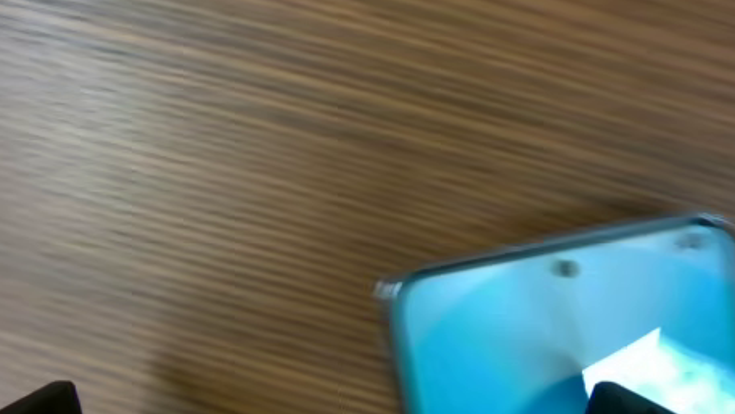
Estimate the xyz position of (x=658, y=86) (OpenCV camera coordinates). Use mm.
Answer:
(61, -25, 114)

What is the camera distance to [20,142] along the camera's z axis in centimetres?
11.1

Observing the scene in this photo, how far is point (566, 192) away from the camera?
113 millimetres

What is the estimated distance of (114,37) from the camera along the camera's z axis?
0.11m

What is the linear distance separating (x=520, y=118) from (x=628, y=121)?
0.074 ft

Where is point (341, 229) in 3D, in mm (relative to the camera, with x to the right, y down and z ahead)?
(-6, 5, 112)

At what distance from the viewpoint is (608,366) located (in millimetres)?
102

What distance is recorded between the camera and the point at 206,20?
11.2 centimetres

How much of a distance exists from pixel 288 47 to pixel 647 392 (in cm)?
10.0

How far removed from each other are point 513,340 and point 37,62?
0.383 ft

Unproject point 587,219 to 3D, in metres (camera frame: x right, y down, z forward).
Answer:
(0.046, 0.003, 0.113)

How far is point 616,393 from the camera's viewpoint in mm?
90

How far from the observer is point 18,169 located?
11.1cm

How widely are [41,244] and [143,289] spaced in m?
0.03

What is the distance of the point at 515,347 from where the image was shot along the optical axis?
0.10m

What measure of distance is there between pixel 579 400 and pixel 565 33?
0.246ft

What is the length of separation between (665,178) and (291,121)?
0.08m

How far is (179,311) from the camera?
11.1 cm
